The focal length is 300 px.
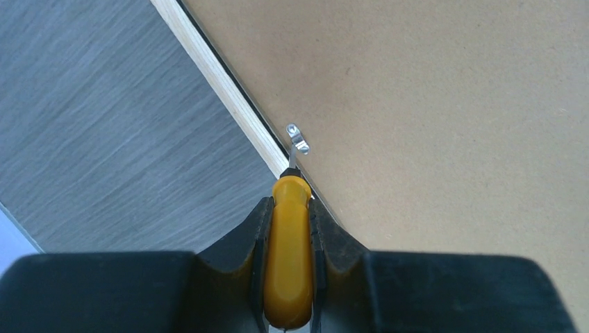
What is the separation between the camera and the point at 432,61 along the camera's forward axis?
0.177 meters

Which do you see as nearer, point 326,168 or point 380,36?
point 380,36

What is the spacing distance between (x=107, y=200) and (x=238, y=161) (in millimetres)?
135

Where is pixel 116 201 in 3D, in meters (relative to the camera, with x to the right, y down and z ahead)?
(-0.159, 0.030, 0.266)

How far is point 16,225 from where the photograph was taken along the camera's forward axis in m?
0.298

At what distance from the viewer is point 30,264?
0.116 ft

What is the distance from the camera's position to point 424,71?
18.0cm

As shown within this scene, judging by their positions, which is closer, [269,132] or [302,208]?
[302,208]

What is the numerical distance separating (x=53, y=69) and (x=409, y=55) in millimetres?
266

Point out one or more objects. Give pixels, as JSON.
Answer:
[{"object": "yellow-handled screwdriver", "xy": [290, 277]}]

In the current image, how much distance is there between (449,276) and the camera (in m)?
0.033

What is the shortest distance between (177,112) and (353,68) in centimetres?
13.4

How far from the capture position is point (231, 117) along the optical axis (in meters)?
0.221

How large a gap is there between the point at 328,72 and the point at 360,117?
1.39 inches

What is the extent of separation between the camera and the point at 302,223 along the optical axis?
0.350 ft

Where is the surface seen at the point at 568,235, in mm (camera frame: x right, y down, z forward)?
(179, 44, 194)

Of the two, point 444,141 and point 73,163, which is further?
point 73,163

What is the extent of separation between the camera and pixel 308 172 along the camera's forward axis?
21.7 centimetres
